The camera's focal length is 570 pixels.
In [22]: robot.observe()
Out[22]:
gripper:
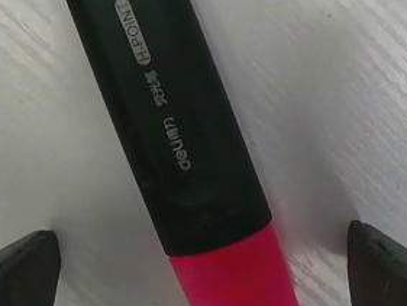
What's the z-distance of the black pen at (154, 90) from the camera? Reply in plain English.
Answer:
The black pen at (154, 90) sits 0.123m from the camera.
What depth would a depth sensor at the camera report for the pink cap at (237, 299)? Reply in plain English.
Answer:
The camera is separated from the pink cap at (237, 299) by 0.137m.
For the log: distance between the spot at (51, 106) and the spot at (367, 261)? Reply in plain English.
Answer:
Between the spot at (51, 106) and the spot at (367, 261), the distance is 0.082m.
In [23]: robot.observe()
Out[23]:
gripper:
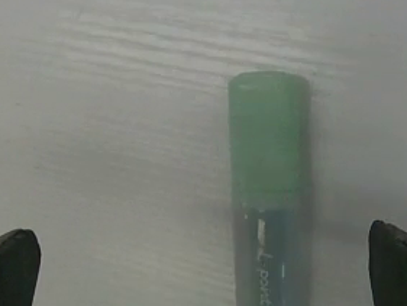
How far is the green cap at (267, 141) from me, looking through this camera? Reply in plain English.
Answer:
The green cap at (267, 141) appears at a camera distance of 0.195m.
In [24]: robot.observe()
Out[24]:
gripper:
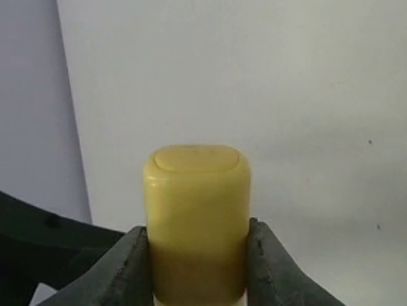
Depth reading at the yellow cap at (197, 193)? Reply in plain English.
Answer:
The photo places the yellow cap at (197, 193) at a depth of 0.126m.
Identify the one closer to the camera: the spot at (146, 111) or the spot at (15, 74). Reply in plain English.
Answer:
Of the two, the spot at (146, 111) and the spot at (15, 74), the one nearest the camera is the spot at (146, 111).
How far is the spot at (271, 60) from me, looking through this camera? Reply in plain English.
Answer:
From where the picture was taken, the spot at (271, 60) is about 0.355m away.
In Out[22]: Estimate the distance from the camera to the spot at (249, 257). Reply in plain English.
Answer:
The distance between the lens and the spot at (249, 257) is 0.134m.
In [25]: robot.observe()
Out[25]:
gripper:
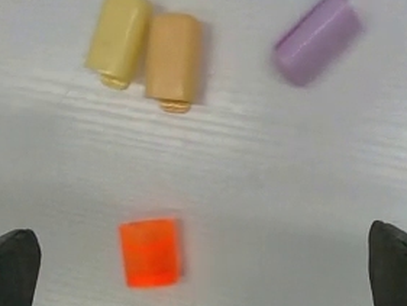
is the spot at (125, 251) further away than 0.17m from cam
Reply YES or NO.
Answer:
YES
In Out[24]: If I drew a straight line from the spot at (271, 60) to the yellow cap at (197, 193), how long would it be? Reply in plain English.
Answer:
Going straight from the spot at (271, 60) to the yellow cap at (197, 193) covers 0.243m.
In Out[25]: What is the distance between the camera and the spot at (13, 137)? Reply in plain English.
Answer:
The z-distance from the camera to the spot at (13, 137) is 0.297m.
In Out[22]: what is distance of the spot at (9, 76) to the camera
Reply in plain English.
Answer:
Relative to the camera, the spot at (9, 76) sits at a depth of 0.137m.
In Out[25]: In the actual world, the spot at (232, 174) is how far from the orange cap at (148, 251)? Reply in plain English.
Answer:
The direct distance between the spot at (232, 174) and the orange cap at (148, 251) works out to 0.054m.
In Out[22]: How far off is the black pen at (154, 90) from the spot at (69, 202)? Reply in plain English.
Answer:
A straight line from the spot at (69, 202) to the black pen at (154, 90) would be 0.043m long.
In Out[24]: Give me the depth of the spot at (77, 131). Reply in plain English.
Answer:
In camera coordinates, the spot at (77, 131) has a depth of 0.756m.
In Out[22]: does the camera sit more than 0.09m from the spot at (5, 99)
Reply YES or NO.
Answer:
YES
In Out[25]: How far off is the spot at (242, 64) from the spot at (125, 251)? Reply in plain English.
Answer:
The vector from the spot at (125, 251) to the spot at (242, 64) has a length of 0.105m.
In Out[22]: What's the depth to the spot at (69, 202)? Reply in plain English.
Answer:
The spot at (69, 202) has a depth from the camera of 0.147m.
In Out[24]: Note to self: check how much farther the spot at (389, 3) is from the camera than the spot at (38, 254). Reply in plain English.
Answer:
Taking the spot at (38, 254) as the reference, the spot at (389, 3) is farther away by 0.045m.
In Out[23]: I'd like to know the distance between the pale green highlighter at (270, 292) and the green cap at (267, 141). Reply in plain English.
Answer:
distance from the pale green highlighter at (270, 292) to the green cap at (267, 141) is roughly 0.054m
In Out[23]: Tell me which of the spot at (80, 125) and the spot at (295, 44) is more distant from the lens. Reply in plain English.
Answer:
Of the spot at (80, 125) and the spot at (295, 44), the one sitting further away is the spot at (80, 125).
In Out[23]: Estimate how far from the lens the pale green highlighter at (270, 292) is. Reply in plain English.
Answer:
The pale green highlighter at (270, 292) lies at roughly 0.201m from the camera.
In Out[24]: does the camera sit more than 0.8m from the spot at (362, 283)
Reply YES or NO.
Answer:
NO
